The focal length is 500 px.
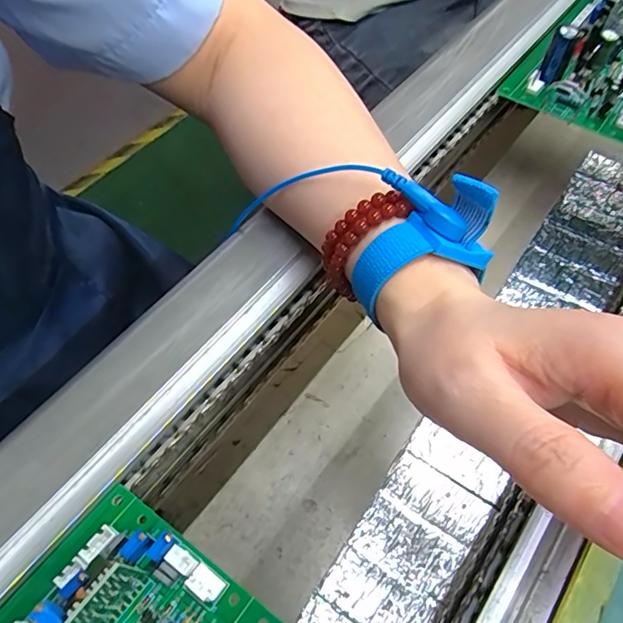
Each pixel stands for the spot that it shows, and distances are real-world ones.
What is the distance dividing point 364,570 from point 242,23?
0.30 metres

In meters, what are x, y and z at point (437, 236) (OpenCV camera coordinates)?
(0.046, -0.027, 0.183)

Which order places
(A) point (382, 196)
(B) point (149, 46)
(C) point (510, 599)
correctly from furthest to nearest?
(B) point (149, 46)
(A) point (382, 196)
(C) point (510, 599)

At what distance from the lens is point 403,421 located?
0.31 meters

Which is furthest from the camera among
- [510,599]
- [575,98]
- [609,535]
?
[575,98]

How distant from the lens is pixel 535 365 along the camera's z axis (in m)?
0.13

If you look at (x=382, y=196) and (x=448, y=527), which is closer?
(x=382, y=196)

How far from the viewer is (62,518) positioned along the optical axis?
0.19 metres

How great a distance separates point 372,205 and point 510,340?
8.7 cm

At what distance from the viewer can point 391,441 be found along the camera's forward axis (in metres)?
0.31

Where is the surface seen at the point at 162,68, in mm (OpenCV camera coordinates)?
(-73, -120, 260)

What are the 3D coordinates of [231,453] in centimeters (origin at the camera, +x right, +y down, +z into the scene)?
(-5.0, 9.0, 31.1)

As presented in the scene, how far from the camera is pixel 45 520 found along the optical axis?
0.608 feet

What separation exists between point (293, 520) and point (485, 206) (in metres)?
0.21

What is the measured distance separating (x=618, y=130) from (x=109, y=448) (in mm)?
337

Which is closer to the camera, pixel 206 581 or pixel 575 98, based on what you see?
pixel 206 581

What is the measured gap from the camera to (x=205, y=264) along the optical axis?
252 millimetres

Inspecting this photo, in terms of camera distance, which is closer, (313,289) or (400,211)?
(400,211)

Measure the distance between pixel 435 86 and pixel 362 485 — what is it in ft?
0.82

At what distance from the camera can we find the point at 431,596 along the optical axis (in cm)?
25.4

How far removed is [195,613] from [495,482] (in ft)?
0.61

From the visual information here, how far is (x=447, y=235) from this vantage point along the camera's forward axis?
18.4cm

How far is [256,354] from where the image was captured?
0.23 meters
